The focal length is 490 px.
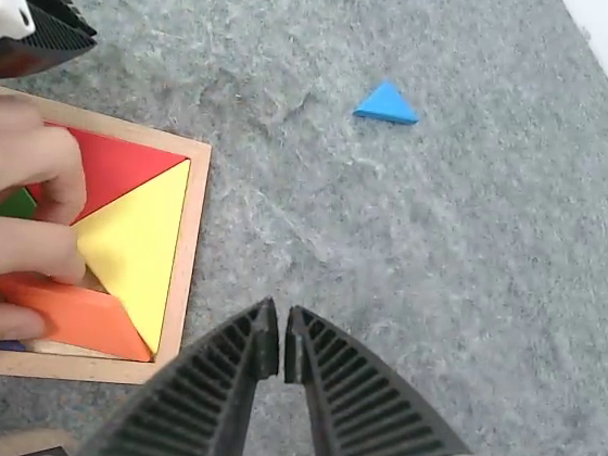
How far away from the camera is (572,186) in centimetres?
38.0

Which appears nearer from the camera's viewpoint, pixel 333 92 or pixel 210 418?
pixel 210 418

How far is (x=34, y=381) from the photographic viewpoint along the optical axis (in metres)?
0.217

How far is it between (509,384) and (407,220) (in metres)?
0.126

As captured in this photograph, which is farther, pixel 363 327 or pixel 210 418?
pixel 363 327

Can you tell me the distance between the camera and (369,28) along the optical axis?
0.339 metres

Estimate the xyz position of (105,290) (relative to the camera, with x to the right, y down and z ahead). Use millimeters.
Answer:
(-94, 30, 237)

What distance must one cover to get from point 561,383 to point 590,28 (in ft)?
1.085

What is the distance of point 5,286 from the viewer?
0.211m

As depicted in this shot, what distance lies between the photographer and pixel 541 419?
0.316m

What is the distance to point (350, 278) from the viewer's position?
0.285 metres

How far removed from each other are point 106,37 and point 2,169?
0.406ft

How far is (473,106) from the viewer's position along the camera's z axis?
358mm

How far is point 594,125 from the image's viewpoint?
41.0cm

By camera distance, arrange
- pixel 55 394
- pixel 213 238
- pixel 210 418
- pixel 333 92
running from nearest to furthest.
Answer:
pixel 210 418, pixel 55 394, pixel 213 238, pixel 333 92

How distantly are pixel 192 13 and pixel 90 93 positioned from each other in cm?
7.9

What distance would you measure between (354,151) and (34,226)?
7.29 inches

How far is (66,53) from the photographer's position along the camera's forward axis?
0.200m

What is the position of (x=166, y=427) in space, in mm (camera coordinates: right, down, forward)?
(-24, 36, 88)

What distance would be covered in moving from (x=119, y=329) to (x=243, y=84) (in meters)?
0.153

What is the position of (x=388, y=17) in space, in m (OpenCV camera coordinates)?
(0.060, -0.148, 0.349)

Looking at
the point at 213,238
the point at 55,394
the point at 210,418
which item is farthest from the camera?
the point at 213,238
